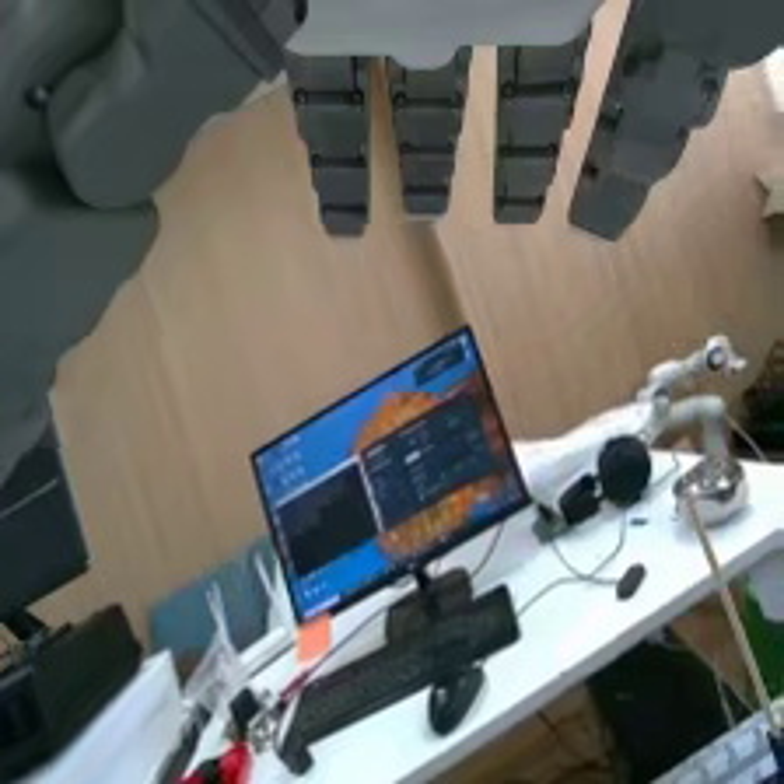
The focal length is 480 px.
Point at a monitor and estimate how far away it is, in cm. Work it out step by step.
Location: (414, 463)
Opposite edges: (279, 545), (498, 414)
Span in the image = √((498 − 279)² + (545 − 414)²) = 255 px
Physical span ≈ 53.6 cm
Distance from the camera = focal length × physical span ÷ span in the image = 480 × 53.6 ÷ 255 = 100.9 cm
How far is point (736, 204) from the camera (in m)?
3.017
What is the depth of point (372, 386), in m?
1.089
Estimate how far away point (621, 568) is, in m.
0.814
